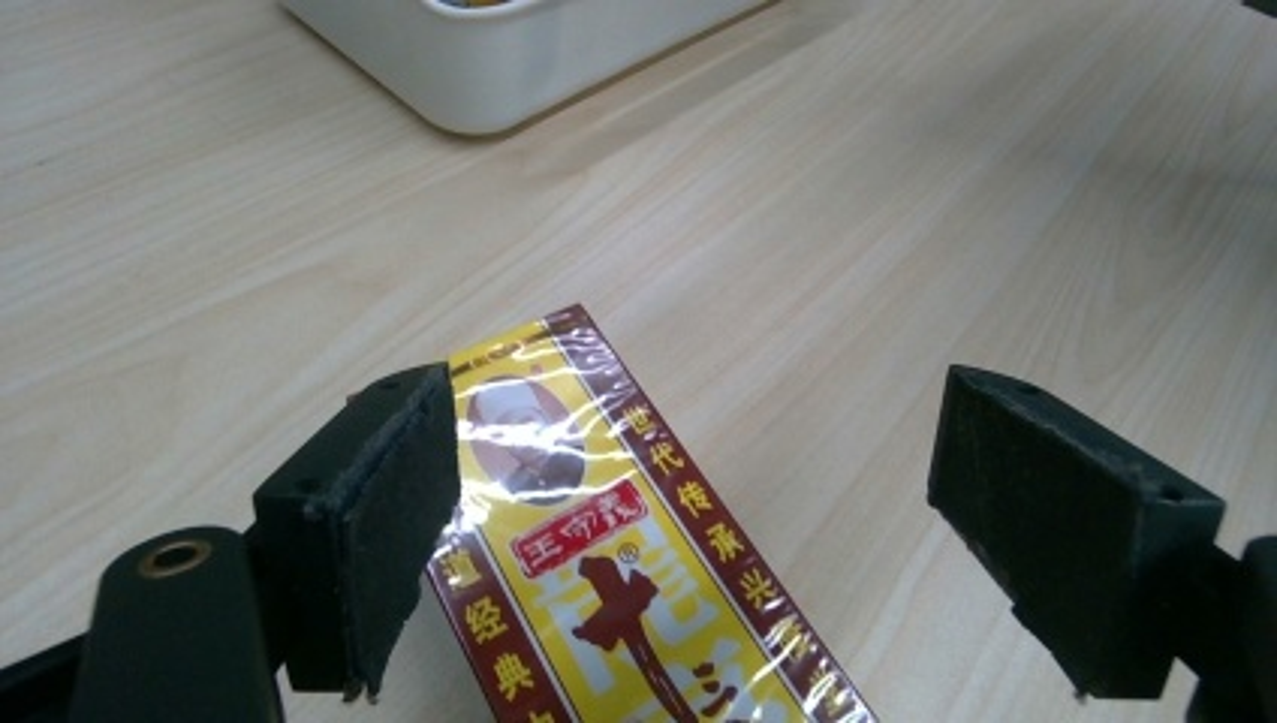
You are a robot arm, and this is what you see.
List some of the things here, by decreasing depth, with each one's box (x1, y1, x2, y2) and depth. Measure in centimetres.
1. white plastic bin: [283, 0, 768, 136]; 19.9 cm
2. yellow and brown box: [428, 307, 873, 723]; 12.8 cm

